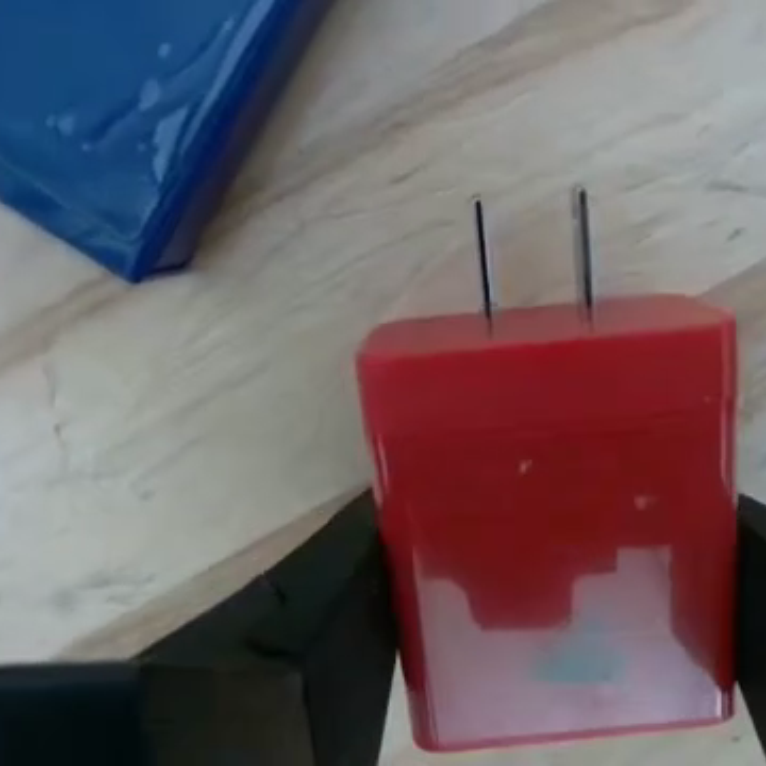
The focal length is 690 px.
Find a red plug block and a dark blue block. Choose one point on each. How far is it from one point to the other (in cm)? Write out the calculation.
Red plug block: at (550, 530), depth ≈ 8.5 cm
Dark blue block: at (88, 118), depth ≈ 8.0 cm
Gap in the image plane ≈ 7.3 cm
Depth gap = 8.5 − 8.0 = 0.5 cm
Total distance = √(gap in the image plane² + depth gap²) = √(7.3² + 0.5²) = 7.3 cm
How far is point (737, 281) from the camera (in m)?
0.105
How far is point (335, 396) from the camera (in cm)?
10.7
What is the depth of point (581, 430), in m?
0.081
